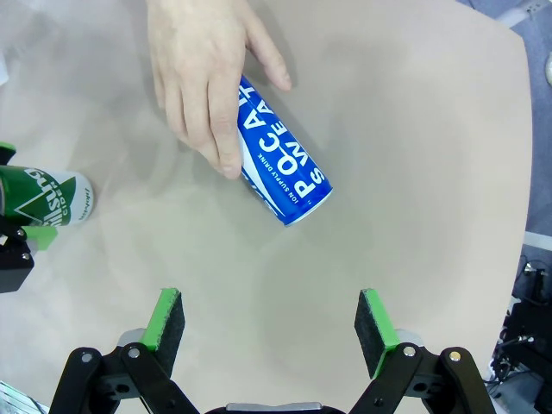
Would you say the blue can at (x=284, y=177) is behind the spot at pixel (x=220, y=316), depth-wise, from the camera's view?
no

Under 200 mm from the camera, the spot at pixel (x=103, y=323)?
no

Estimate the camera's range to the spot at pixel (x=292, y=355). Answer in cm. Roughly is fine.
roughly 29 cm

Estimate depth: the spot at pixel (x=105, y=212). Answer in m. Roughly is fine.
roughly 0.27 m

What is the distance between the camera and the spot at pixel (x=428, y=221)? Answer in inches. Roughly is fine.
roughly 11 in

